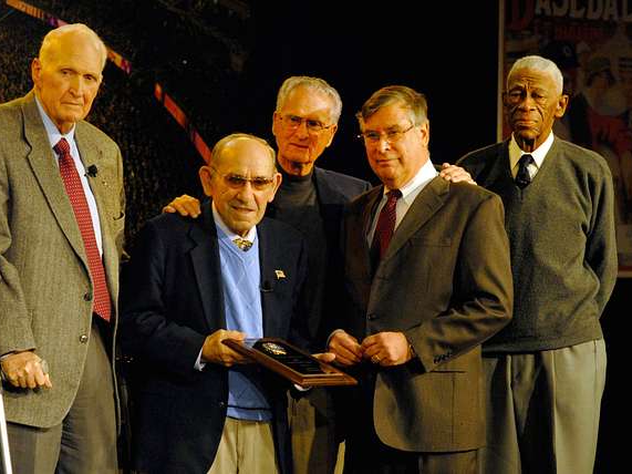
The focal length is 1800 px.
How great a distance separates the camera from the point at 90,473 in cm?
567

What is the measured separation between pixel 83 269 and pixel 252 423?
72cm

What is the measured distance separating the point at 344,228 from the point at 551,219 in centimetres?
81

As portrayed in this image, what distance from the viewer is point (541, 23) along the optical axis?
30.3 ft

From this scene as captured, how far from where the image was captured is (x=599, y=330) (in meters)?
6.49

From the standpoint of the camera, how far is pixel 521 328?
626 cm

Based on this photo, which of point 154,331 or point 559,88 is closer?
point 154,331

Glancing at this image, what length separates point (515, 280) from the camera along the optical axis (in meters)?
6.30

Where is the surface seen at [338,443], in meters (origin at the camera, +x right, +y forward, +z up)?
(0.07, 5.74, -0.66)

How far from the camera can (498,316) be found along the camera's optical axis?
548cm

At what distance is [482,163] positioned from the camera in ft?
22.0

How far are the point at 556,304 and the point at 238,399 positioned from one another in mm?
1400

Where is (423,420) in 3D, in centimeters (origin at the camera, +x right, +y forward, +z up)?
(33, 547, -56)

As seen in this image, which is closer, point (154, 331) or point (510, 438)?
point (154, 331)

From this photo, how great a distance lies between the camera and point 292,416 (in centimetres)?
546

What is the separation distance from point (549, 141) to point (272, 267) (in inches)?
57.2

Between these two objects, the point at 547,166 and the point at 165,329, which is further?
the point at 547,166

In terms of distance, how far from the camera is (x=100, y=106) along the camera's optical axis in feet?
26.2

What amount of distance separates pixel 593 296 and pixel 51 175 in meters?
2.06

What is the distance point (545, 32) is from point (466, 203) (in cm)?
383

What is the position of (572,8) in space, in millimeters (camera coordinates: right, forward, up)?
(1331, 9329, 1185)
